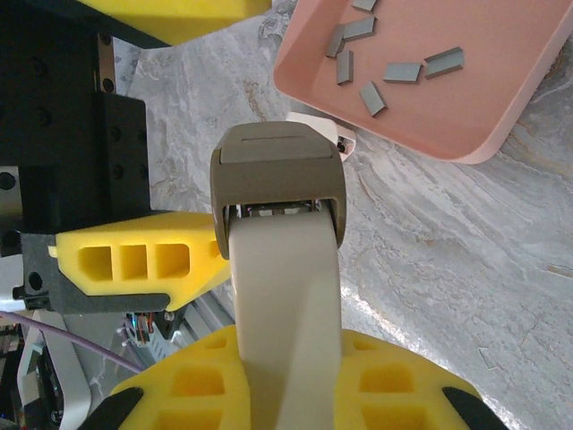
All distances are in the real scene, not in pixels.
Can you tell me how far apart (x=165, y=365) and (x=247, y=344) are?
1.8cm

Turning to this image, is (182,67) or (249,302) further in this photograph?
(182,67)

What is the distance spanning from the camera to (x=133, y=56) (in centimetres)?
60.2

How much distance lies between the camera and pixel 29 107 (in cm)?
11.4

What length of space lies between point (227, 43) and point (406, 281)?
1.105 feet

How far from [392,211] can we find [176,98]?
0.36 m

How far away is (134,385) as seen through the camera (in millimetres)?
65

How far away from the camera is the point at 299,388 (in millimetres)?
71

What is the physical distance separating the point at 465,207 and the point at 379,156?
7.3 cm

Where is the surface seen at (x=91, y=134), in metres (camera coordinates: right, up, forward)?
(-0.078, 0.032, 0.139)

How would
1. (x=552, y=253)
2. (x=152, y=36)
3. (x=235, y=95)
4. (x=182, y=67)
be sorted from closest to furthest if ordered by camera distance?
(x=152, y=36) → (x=552, y=253) → (x=235, y=95) → (x=182, y=67)

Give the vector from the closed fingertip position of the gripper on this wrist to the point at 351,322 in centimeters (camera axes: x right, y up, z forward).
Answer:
(4.7, -4.7, 17.3)

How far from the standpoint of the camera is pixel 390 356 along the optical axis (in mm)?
73

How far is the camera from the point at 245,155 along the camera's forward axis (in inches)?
2.85

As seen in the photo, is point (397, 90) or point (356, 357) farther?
point (397, 90)

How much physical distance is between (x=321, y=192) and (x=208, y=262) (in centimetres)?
5.0

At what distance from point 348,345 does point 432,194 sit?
179 mm

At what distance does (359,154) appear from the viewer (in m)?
0.27

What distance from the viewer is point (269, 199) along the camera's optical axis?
6.9cm

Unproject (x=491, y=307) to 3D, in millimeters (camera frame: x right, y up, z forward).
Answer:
(120, -54, 203)

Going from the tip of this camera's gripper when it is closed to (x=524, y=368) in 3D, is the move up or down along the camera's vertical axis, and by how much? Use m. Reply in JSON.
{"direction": "down", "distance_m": 0.049}

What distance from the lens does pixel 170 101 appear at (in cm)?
49.3

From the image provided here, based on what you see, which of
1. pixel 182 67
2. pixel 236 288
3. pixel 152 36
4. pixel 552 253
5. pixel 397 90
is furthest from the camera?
pixel 182 67

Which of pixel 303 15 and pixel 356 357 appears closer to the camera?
pixel 356 357

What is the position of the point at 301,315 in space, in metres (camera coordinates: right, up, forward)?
(0.003, -0.020, 0.069)

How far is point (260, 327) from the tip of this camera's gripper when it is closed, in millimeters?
28

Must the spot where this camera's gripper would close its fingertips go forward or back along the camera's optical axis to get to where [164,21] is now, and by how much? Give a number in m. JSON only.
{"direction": "forward", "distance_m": 0.021}
